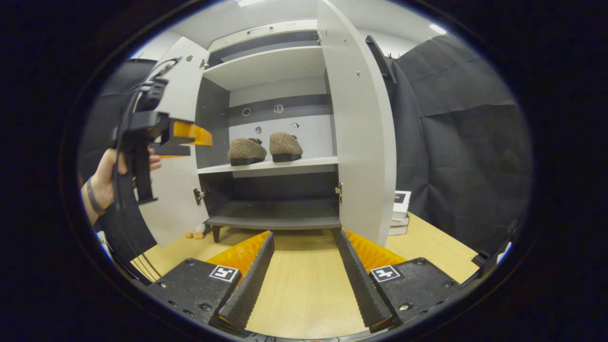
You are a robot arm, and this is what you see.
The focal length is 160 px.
### Which object, the wooden floor located at 304,289 or pixel 179,195, has more distance to the camera?
Pixel 179,195.

### Estimate depth: the small toy located at 198,234.
Approximately 48.4 centimeters.

### Of pixel 250,134 and pixel 279,277, which sits deeper in the scene?
Pixel 250,134 is further.

### Which is further off, pixel 189,208 or pixel 398,109?
I'd go with pixel 398,109.

### what is distance of pixel 290,184 to the camera
Its depth is about 68.0 centimeters.

### What is the distance between the small toy located at 198,234 and the wooden floor located at 304,289, measured point to point?
Estimated: 50.4 centimeters.

### Are the camera and pixel 256,120 separated by more than 30 centimeters? Return a boolean.
True

### Now find how far pixel 189,208 is from pixel 398,109.
Around 126.1 centimeters, point to point.

